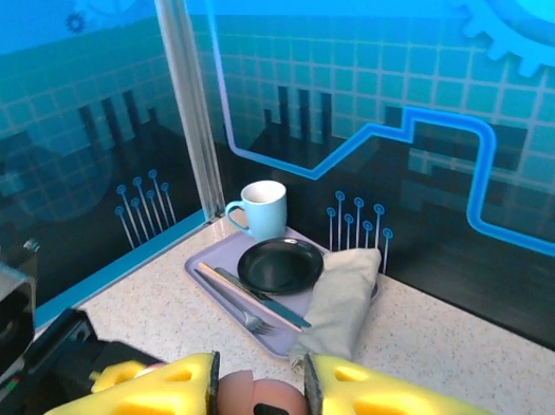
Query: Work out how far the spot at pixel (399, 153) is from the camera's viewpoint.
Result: 59.6 centimeters
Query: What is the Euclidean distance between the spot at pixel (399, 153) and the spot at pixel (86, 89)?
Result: 51.8 centimeters
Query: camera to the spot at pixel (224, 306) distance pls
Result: 67.1 centimeters
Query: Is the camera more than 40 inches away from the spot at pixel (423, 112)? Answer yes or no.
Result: No
